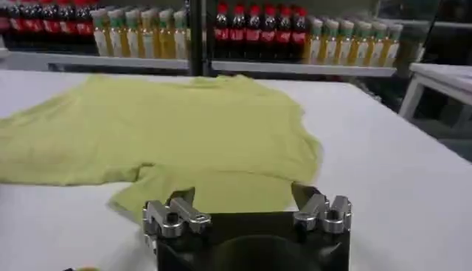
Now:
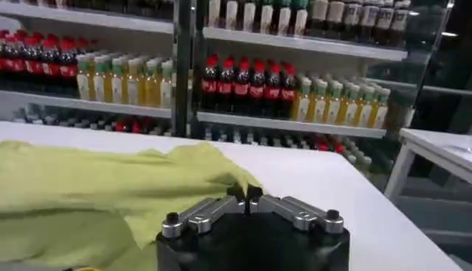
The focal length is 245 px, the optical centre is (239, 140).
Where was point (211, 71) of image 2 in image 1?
[222, 19]
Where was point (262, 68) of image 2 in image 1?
[272, 12]
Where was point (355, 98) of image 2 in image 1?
[367, 36]
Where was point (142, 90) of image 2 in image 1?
[157, 43]
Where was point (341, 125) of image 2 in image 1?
[352, 66]
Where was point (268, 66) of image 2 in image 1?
[279, 11]
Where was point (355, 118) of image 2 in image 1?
[366, 58]
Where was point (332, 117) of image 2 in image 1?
[343, 58]
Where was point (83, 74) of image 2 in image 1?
[99, 30]
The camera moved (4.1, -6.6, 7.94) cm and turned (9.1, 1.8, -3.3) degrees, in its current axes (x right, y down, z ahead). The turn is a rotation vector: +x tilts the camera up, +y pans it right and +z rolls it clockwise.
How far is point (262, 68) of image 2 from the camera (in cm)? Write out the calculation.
Same point in image 1: (272, 12)
Lens distortion: small
Corrected for the turn = (272, 12) rotated by (-9.1, -1.8, 3.3) degrees = (268, 60)
Shift in y = 60 - 68 = -8 px, too small to triangulate
Depth by eye: about 107.7 cm
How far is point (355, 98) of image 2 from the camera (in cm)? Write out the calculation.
Same point in image 1: (367, 36)
Lens distortion: small
Corrected for the turn = (367, 36) rotated by (-9.1, -1.8, 3.3) degrees = (356, 87)
Shift in y = 87 - 98 = -11 px
Pixels from centre = 87 - 140 = -53 px
Depth = (focal length * move down - pixels from centre * move ahead) / shift = (245 * (-6.6) - (-53) * 7.94) / (-11) = (-1617 - (-420.82)) / (-11) = -1196.18 / (-11) = 108.7 cm
